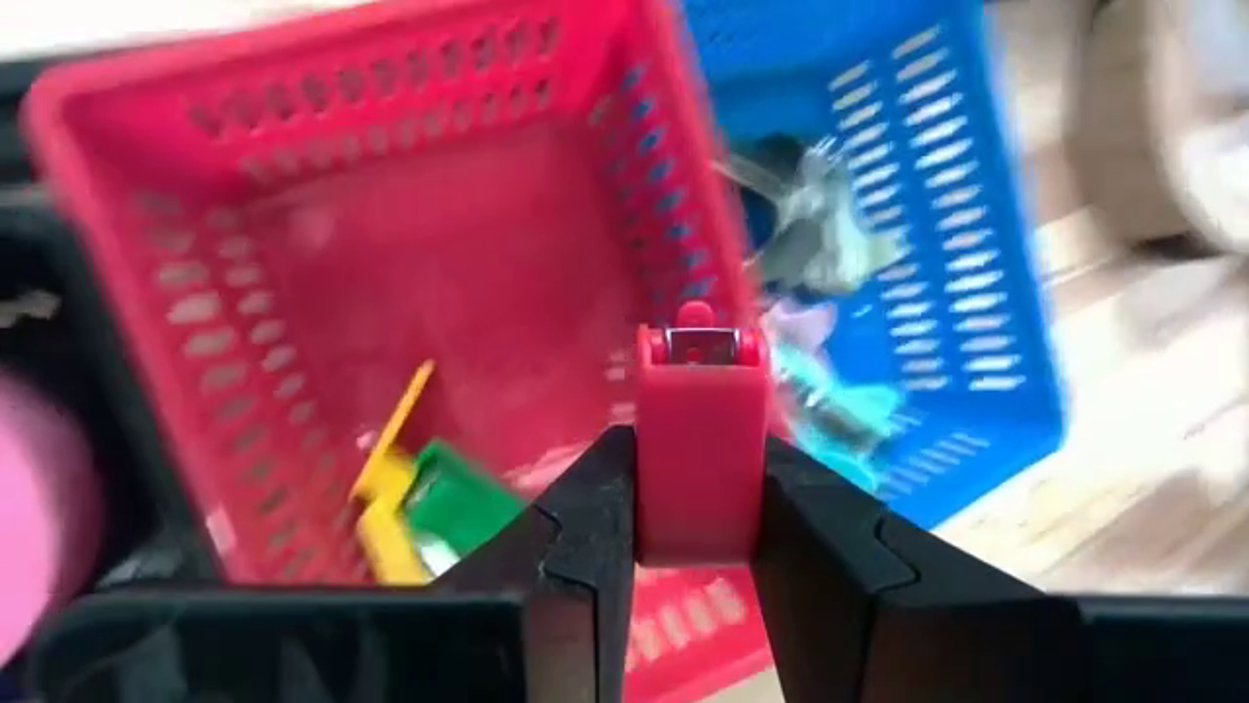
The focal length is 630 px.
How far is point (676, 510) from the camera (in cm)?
8.5
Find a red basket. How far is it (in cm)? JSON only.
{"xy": [383, 186], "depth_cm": 16.5}
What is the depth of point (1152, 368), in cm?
31.1
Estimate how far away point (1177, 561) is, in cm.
32.1
